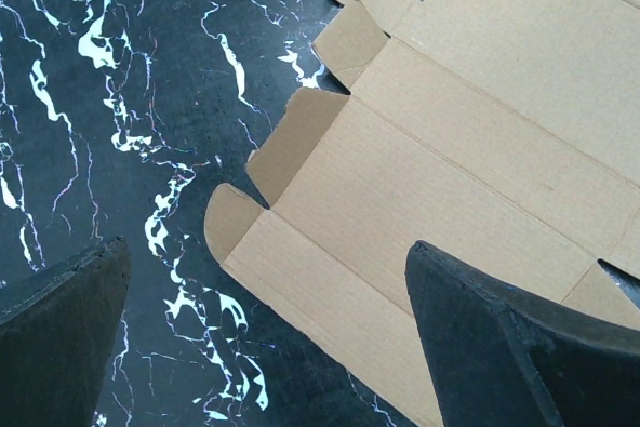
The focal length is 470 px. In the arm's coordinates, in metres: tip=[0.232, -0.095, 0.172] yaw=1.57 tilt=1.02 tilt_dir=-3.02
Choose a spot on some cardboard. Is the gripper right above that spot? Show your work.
Cardboard: at (529, 48)
Going straight down, the gripper lands at: (316, 250)
Error right in the image ~ 0.135 m
Error up in the image ~ 0.124 m
Image right, in the arm's axes = (cos(yaw), sin(yaw)) = (cos(1.57), sin(1.57)) = (0.001, 1.000)
Image up, in the arm's axes = (-sin(yaw), cos(yaw)) = (-1.000, 0.001)
Move = error right * image right + error up * image up = 0.135 * (0.001, 1.000) + 0.124 * (-1.000, 0.001) = (-0.124, 0.135) m
Target = tip + move = (0.232, -0.095) + (-0.124, 0.135) = (0.108, 0.040) m
Distance to move = sqrt((-0.124)**2 + 0.135**2) = 0.183 m
Lined up (within 0.02 m)? 0.183 >= 0.02, so no
